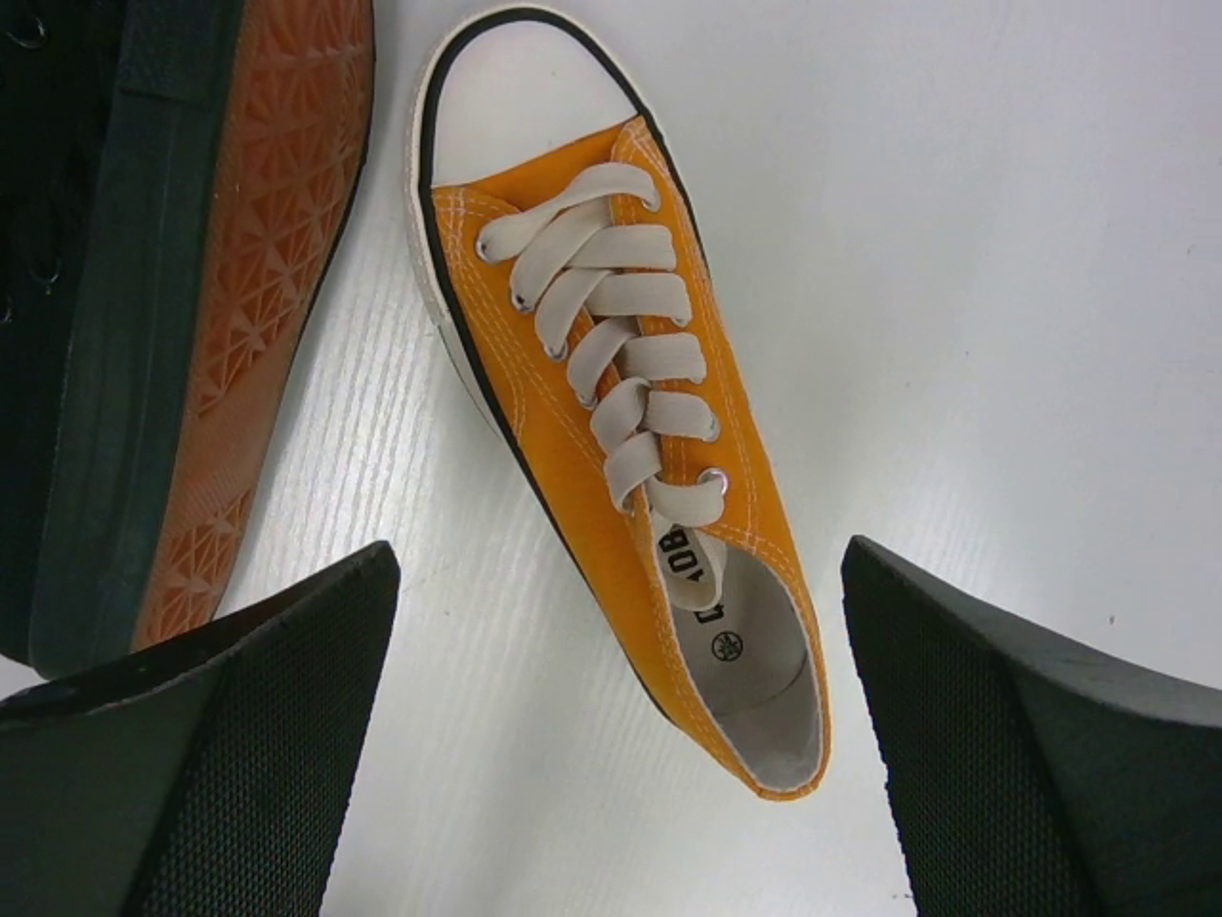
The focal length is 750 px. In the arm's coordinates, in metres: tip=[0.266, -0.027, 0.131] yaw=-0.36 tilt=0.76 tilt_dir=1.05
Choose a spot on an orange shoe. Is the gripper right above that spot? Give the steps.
Orange shoe: pixel (631, 459)
Spot straight below the gripper: (578, 489)
Error right in the picture ≈ 0.013 m
Error up in the picture ≈ 0.012 m
Picture right, in the arm's axes = (cos(yaw), sin(yaw)) = (cos(-0.36), sin(-0.36)) = (0.936, -0.352)
Picture up, in the arm's axes = (-sin(yaw), cos(yaw)) = (0.352, 0.936)
Move = error right * picture right + error up * picture up = 0.013 * (0.936, -0.352) + 0.012 * (0.352, 0.936) = (0.016, 0.007) m
Goal = tip + move = (0.266, -0.027) + (0.016, 0.007) = (0.282, -0.020) m
Length of the move = sqrt(0.016^2 + 0.007^2) = 0.017 m
Lined up (within 0.02 m)? 0.017 < 0.02, so yes
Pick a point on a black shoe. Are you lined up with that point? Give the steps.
Black shoe: pixel (134, 325)
Spot straight below the gripper: (578, 489)
Error right in the picture ≈ -0.103 m
Error up in the picture ≈ 0.047 m
Picture right, in the arm's axes = (cos(yaw), sin(yaw)) = (cos(-0.36), sin(-0.36)) = (0.936, -0.352)
Picture up, in the arm's axes = (-sin(yaw), cos(yaw)) = (0.352, 0.936)
Move = error right * picture right + error up * picture up = -0.103 * (0.936, -0.352) + 0.047 * (0.352, 0.936) = (-0.080, 0.080) m
Goal = tip + move = (0.266, -0.027) + (-0.080, 0.080) = (0.186, 0.053) m
Length of the move = sqrt((-0.080)^2 + 0.080^2) = 0.113 m
Lined up (within 0.02 m)? 0.113 >= 0.02, so no
